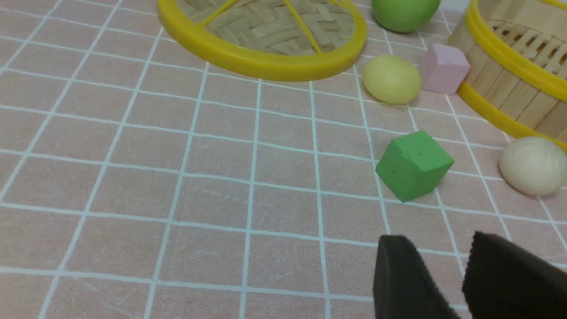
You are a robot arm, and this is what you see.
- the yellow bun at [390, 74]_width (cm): 5.4
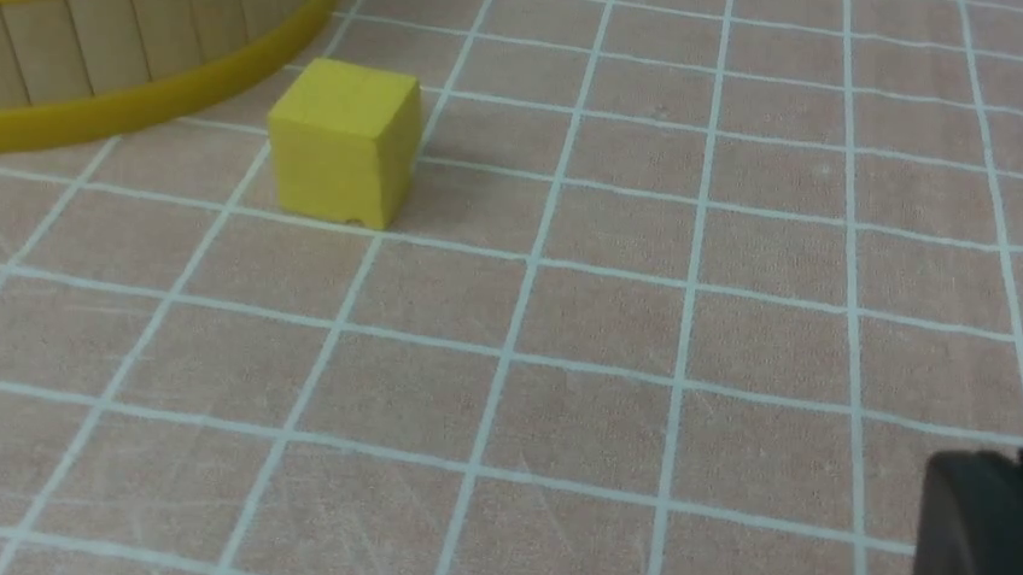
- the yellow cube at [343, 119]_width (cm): 4.4
